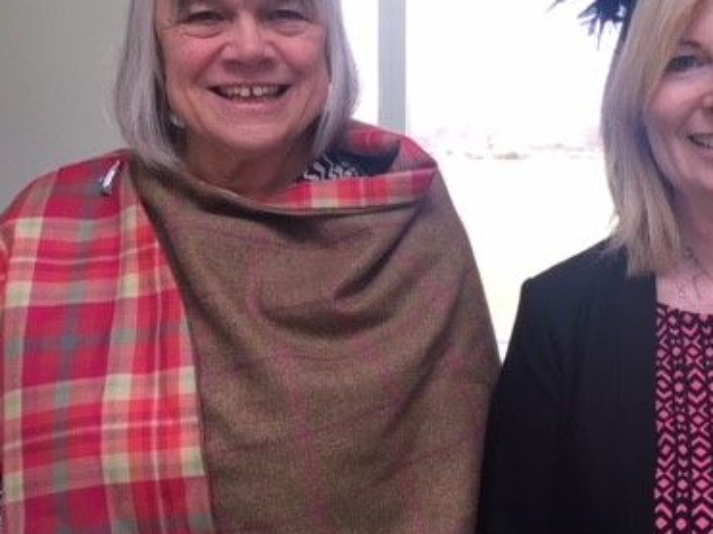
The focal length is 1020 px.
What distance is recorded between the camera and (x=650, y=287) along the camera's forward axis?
1.09 metres

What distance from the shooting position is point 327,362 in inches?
44.0

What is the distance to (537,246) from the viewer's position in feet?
10.6

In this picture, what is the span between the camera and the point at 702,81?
1.00 meters

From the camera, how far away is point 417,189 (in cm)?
120

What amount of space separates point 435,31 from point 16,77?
1.28m

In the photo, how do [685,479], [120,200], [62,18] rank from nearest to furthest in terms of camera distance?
[685,479], [120,200], [62,18]

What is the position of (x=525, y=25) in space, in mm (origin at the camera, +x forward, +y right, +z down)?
(3069, 521, -745)

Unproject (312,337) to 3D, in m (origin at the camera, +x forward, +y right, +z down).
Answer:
(1.13, -0.05, 0.08)

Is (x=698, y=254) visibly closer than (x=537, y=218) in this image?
Yes

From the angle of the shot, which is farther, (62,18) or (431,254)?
(62,18)

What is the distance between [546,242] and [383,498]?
2.23 m

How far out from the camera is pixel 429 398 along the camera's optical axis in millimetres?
1143

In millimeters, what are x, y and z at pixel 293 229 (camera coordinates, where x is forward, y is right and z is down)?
(1171, -71, -43)

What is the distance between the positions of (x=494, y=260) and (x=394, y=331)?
2168mm

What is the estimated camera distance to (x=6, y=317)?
1.11 metres

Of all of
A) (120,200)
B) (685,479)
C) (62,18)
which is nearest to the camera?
(685,479)

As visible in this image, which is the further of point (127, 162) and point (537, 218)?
point (537, 218)

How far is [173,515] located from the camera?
3.52ft

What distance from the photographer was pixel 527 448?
43.6 inches

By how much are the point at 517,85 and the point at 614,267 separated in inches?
83.8

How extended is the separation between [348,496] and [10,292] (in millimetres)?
418

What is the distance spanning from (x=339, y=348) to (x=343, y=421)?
0.08m
